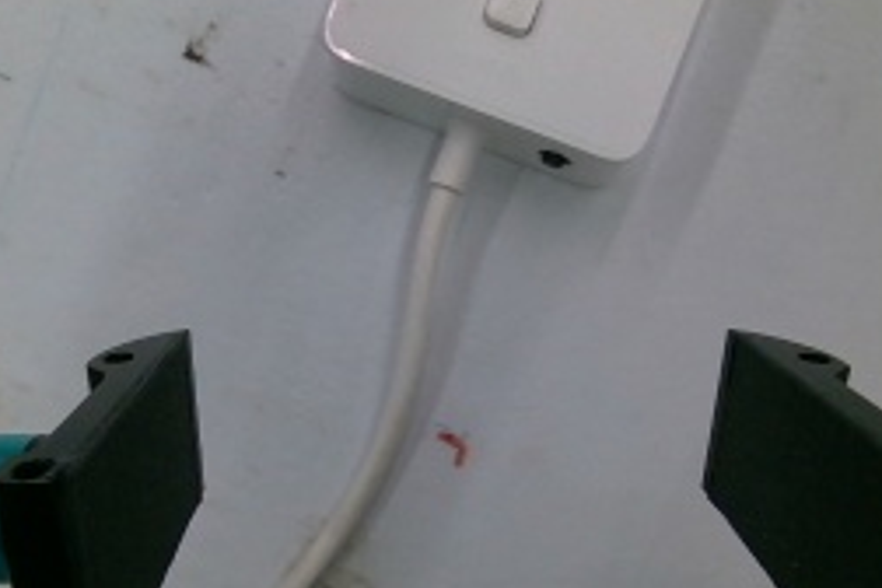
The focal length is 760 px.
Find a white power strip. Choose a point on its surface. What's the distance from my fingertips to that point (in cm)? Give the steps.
Where the fingertips would meet: pixel (453, 421), depth ≈ 11.4 cm
White power strip: pixel (526, 43), depth ≈ 18.6 cm
Ahead = object depth − fingertip depth = 18.6 − 11.4 = 7.2 cm
Right of the fingertips ≈ 2.4 cm
Down from the fingertips ≈ -8.8 cm
Distance = √(ahead² + right² + down²) = √(7.2² + 2.4² + (-8.8)²) = 11.6 cm
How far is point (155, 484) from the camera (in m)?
0.095
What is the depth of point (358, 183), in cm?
21.8
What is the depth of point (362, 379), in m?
0.220
